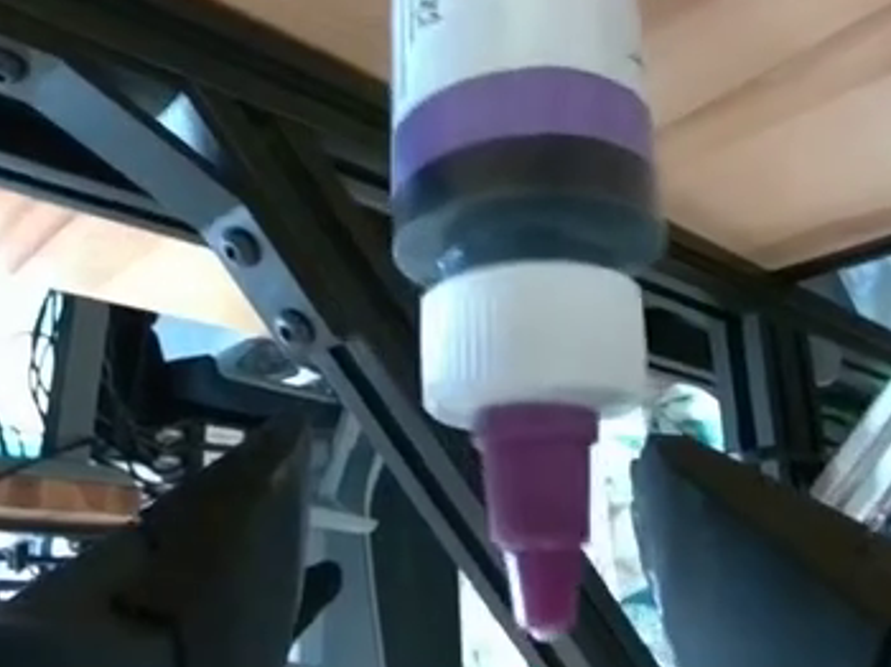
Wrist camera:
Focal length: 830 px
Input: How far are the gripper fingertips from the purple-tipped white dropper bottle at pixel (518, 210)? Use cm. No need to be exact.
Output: 4
